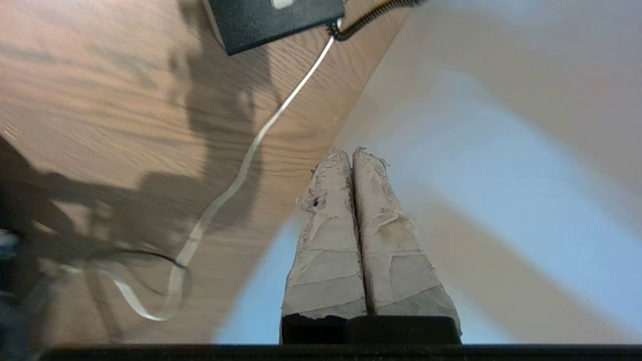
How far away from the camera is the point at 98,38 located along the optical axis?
17.87 inches

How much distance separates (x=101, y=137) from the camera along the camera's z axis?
0.525 m

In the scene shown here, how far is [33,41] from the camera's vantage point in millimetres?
426

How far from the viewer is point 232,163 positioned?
664 millimetres

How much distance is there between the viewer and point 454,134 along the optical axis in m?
0.498

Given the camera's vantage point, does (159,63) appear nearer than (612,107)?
No

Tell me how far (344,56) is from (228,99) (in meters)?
0.242

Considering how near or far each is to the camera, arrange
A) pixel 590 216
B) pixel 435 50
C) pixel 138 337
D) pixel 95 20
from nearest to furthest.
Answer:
pixel 590 216 → pixel 95 20 → pixel 435 50 → pixel 138 337

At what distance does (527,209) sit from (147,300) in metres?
0.815

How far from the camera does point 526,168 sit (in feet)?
1.338

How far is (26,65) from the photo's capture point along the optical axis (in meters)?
0.436

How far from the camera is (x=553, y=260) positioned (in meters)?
0.362

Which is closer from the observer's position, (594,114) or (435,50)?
(594,114)

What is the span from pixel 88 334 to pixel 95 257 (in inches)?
9.96

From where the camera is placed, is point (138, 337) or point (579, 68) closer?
point (579, 68)

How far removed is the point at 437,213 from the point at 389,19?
40.2 centimetres

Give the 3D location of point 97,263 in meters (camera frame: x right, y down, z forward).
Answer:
(-0.463, 0.166, 0.656)

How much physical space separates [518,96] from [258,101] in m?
0.427

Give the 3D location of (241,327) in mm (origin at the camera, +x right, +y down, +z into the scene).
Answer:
(-223, 396, 885)

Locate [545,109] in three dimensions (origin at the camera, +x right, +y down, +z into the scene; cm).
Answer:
(28.2, -9.4, 40.4)

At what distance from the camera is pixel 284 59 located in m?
0.590

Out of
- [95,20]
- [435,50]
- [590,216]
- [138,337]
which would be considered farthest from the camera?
[138,337]

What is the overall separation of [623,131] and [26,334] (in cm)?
107.0
